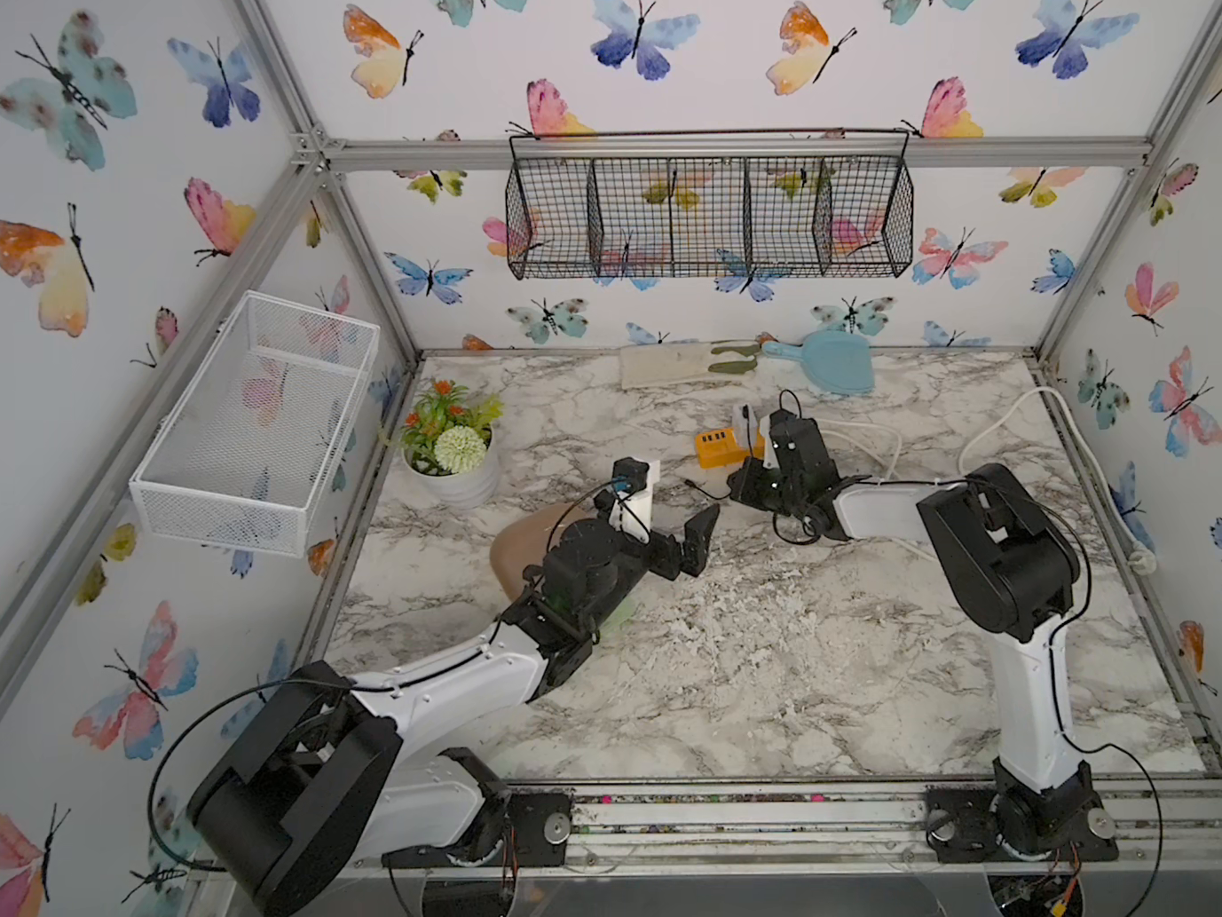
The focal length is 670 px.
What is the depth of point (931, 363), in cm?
122.3
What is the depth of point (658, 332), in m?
1.246
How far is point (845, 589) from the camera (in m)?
0.942
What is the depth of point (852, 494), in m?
0.754
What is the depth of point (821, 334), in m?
1.246
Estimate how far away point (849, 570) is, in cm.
96.2
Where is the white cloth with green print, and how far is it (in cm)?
(650, 366), 120.4 cm
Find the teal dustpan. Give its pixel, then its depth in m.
(839, 361), 1.220 m
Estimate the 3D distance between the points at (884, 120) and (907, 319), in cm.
38.9
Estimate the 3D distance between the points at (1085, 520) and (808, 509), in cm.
49.7
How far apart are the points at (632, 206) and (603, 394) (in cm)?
33.2
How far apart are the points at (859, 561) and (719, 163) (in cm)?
60.6
